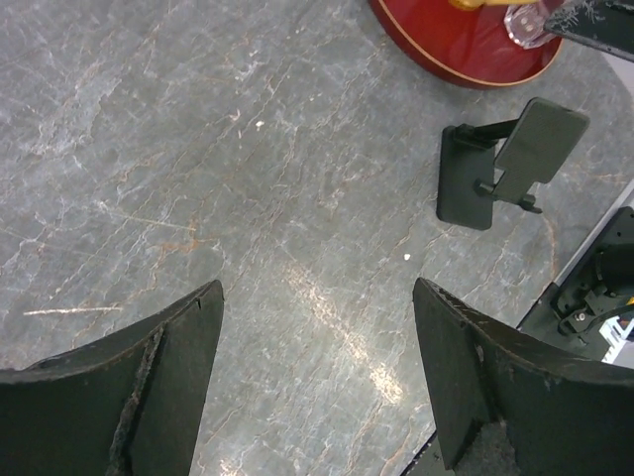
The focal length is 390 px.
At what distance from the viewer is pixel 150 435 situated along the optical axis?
0.279 feet

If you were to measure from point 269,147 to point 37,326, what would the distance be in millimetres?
248

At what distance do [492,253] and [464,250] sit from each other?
40mm

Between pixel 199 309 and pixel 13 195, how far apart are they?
0.952 ft

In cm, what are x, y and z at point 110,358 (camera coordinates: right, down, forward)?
(-4.1, 2.3, 7.5)

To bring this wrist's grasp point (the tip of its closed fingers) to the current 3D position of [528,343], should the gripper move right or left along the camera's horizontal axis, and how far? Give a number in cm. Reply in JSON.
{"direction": "right", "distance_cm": 4.7}

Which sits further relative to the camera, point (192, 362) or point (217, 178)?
point (217, 178)

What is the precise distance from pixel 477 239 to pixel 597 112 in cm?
29.5

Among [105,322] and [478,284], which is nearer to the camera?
[105,322]

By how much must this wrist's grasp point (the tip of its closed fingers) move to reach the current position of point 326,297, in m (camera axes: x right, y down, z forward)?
(0.005, 0.037, 0.229)

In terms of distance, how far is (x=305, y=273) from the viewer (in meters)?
0.38

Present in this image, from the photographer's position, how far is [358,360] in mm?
378

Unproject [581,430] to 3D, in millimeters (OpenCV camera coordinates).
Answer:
(37, 28, 56)

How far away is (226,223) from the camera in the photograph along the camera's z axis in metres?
0.36

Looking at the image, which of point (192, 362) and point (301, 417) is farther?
point (301, 417)

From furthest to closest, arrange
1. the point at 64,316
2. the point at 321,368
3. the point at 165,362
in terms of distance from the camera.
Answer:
the point at 321,368 → the point at 64,316 → the point at 165,362

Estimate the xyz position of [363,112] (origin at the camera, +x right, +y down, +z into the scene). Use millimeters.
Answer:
(44, -138, 423)

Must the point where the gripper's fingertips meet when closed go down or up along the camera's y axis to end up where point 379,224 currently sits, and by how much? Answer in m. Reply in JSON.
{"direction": "up", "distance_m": 0.034}

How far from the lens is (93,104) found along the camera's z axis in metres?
0.34

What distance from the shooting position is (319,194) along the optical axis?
392 millimetres

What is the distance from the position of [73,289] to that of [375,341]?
0.895 ft

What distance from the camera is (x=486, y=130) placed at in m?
0.42

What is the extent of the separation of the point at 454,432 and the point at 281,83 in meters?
0.37

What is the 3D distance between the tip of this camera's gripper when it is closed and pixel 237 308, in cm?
21.9

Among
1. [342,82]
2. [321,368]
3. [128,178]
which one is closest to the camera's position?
[128,178]

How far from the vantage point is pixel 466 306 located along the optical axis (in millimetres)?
112

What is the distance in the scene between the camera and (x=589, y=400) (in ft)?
0.17
